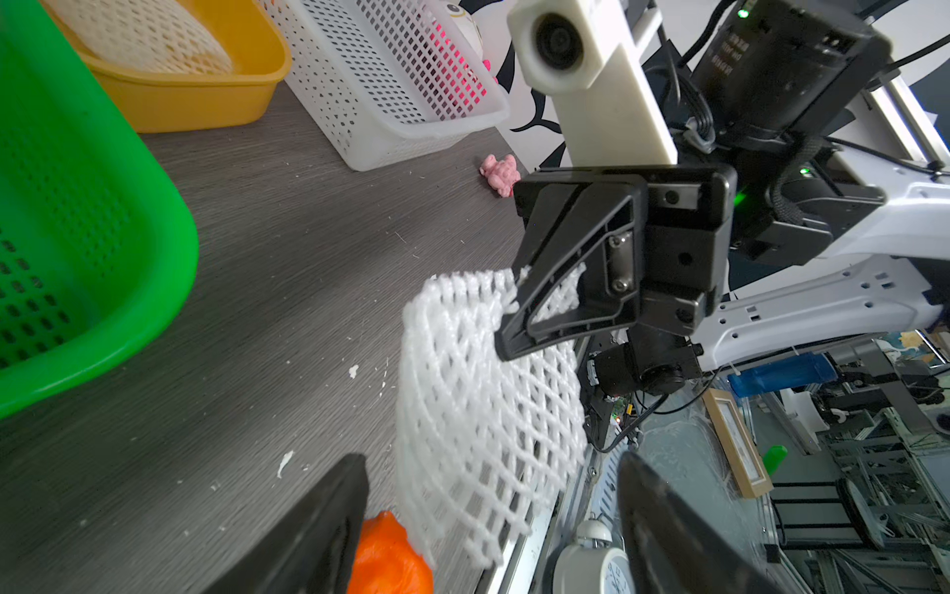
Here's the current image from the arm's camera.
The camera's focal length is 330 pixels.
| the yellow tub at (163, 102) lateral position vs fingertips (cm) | left 22.9 |
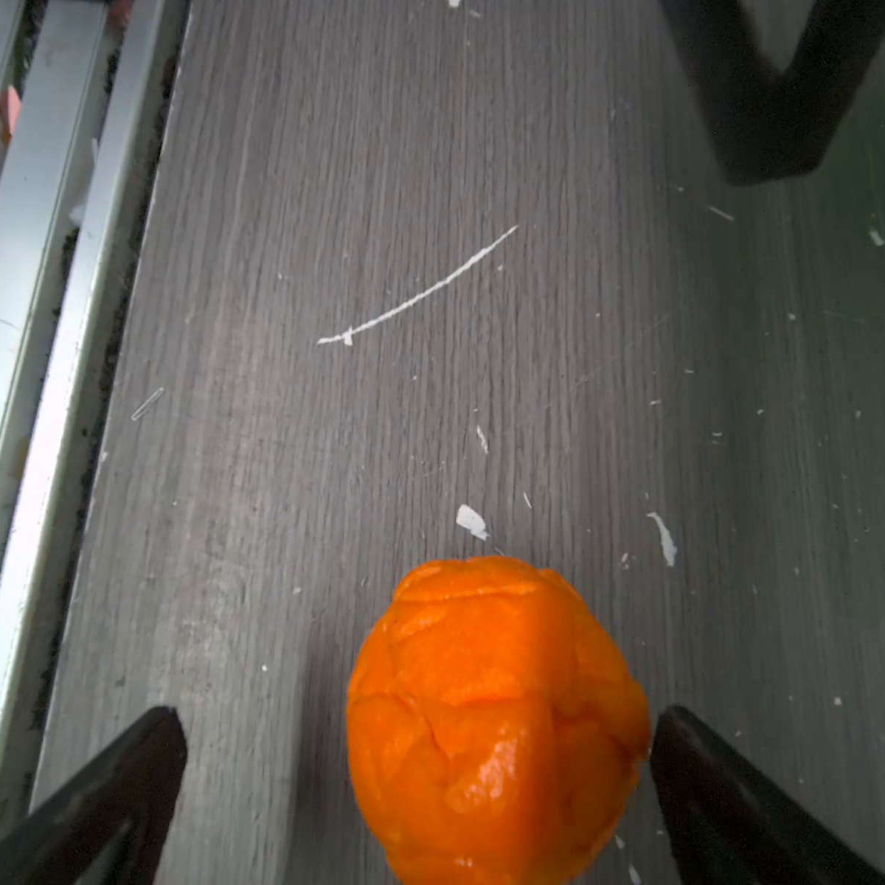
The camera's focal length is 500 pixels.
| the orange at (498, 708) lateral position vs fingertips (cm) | right 1.2 |
